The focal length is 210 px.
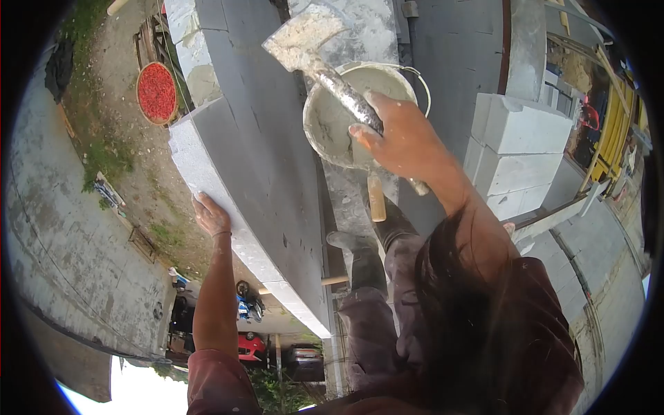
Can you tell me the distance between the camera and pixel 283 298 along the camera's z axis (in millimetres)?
832

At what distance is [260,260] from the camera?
24.97 inches

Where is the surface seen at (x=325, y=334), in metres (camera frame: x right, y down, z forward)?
(-0.059, 0.924, 1.312)

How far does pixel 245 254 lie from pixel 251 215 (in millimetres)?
144

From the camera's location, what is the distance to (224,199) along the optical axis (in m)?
0.47

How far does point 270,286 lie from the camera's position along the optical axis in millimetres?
763

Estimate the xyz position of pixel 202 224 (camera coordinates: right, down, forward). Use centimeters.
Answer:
(-33.0, 5.0, 46.2)

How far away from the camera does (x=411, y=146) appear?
0.688ft

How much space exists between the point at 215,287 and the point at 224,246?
125 mm

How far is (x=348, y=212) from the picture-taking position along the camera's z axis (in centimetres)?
97.4

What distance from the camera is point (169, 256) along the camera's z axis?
4444mm

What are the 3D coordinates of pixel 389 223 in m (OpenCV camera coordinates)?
(0.157, 0.054, 0.589)

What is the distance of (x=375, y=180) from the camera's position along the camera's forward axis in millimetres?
511

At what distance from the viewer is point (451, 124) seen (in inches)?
74.06

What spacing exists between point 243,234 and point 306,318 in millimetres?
741

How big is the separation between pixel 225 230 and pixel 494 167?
0.93m
